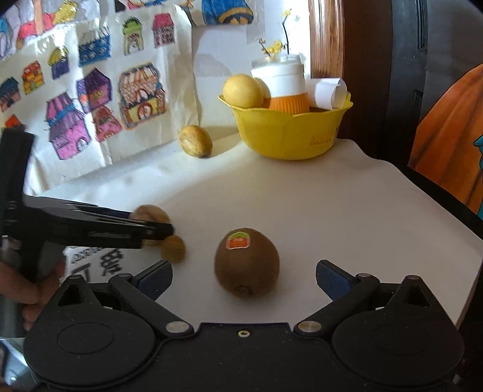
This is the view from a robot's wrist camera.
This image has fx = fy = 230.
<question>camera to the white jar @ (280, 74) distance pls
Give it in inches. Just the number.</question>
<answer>11</answer>
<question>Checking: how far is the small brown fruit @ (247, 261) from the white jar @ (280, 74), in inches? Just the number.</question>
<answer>10</answer>
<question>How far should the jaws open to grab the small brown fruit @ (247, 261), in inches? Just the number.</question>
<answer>2</answer>
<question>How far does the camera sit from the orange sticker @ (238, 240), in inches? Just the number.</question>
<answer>7</answer>
